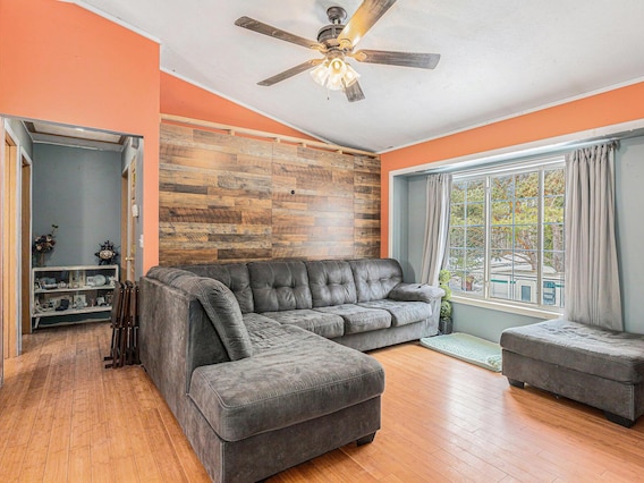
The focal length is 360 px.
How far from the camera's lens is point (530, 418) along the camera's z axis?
254 centimetres

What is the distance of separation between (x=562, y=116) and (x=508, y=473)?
9.99ft

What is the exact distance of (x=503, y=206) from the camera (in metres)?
4.27

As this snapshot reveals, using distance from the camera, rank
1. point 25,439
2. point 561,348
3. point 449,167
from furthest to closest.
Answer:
point 449,167, point 561,348, point 25,439

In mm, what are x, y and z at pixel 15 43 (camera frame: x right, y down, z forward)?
(-2522, -1629, 2999)

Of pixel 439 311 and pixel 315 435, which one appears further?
pixel 439 311

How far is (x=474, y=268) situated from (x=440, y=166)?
4.57 feet

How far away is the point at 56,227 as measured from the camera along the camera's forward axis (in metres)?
5.38

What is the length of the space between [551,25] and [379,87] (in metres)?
1.59

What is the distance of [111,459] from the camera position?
205 cm

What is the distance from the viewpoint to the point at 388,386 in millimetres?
3100

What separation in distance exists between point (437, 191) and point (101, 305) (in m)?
5.26

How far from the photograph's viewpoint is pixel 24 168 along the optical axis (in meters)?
4.62

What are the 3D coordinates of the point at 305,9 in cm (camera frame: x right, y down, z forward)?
(-12, -178, 274)

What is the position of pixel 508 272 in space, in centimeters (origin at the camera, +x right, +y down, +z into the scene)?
(224, 37, 420)

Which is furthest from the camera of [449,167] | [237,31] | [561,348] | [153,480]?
[449,167]

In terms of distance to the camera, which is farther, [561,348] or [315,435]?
[561,348]

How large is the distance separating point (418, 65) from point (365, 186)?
114 inches

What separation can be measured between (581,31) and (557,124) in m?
1.03

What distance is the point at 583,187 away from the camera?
3331 millimetres

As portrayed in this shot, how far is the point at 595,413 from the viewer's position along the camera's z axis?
2.62m

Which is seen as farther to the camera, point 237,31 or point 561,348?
point 237,31

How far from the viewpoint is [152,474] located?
1.92 metres
